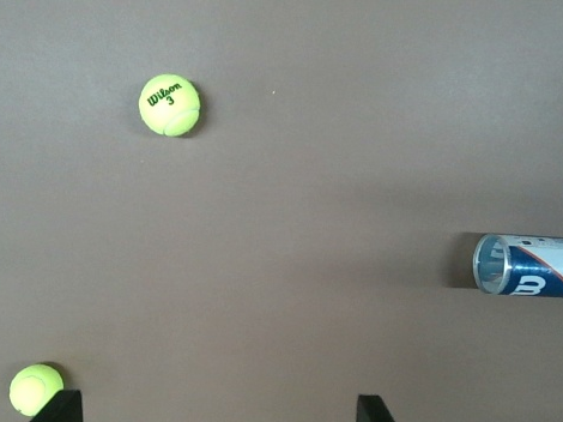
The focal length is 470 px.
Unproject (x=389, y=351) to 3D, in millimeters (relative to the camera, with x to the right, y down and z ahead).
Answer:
(149, 195, 640)

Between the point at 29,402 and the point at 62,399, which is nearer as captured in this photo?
the point at 62,399

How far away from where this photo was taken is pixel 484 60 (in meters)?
0.581

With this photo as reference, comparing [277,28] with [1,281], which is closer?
[277,28]

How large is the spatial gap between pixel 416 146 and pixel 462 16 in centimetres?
15.6

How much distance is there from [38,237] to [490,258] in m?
0.579

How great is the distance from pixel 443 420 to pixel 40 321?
1.934 feet

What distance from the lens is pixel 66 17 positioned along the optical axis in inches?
21.67

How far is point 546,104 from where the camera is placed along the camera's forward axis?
1.948 ft

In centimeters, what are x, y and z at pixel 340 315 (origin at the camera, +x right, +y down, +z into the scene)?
(8.0, 14.2, 62.8)

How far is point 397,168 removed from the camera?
0.599 meters

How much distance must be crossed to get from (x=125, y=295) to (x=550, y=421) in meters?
0.630

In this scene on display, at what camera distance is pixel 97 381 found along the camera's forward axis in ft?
2.068

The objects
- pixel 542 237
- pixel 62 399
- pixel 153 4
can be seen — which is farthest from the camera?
pixel 542 237

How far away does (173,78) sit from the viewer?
0.522 meters

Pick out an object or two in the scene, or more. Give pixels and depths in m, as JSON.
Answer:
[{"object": "tennis ball", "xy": [36, 390], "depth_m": 0.573}, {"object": "tennis can", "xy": [551, 269], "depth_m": 0.552}, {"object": "brown table", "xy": [341, 132], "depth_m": 0.588}]

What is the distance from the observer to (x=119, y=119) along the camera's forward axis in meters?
0.572

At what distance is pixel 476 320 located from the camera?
0.639 metres
